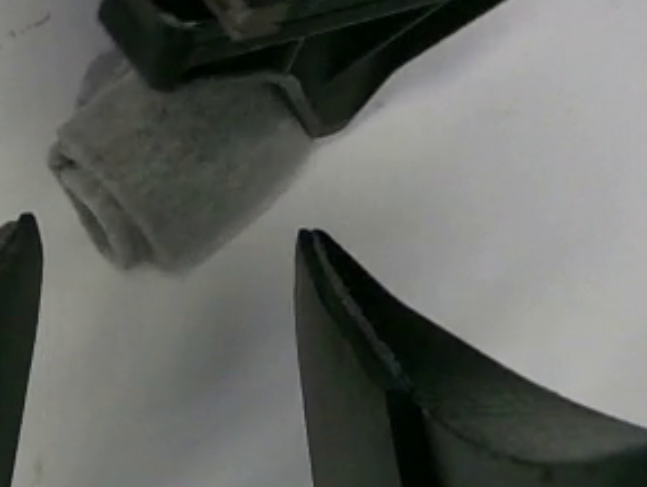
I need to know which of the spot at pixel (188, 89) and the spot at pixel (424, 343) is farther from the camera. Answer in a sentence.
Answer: It would be the spot at pixel (188, 89).
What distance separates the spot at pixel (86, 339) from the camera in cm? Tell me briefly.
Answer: Close to 24.5 centimeters.
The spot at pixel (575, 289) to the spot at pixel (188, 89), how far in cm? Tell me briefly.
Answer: Straight line: 15.2 centimeters.
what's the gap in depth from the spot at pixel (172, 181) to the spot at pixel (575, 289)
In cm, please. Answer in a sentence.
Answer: That's about 8.4 centimeters.
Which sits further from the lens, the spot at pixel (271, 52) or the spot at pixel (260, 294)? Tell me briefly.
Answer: The spot at pixel (260, 294), I'd say.
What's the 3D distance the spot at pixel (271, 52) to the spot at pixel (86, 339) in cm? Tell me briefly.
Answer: Somewhere around 11.1 centimeters.
